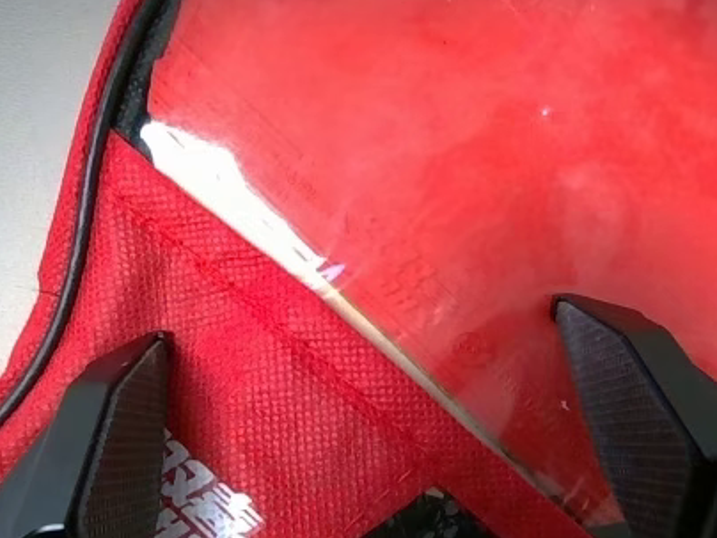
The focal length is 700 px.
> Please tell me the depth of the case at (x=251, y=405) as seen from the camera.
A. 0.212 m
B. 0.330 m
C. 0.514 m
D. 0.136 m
D. 0.136 m
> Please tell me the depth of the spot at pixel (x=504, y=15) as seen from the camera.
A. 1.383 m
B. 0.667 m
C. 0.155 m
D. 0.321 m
C. 0.155 m
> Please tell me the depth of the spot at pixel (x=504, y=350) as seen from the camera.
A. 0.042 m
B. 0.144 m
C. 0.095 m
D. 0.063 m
B. 0.144 m
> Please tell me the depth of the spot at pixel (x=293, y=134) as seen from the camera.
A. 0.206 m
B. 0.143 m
B. 0.143 m
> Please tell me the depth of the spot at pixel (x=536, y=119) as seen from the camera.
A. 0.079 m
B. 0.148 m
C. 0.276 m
B. 0.148 m
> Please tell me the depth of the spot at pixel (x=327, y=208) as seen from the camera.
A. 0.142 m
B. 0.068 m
A. 0.142 m
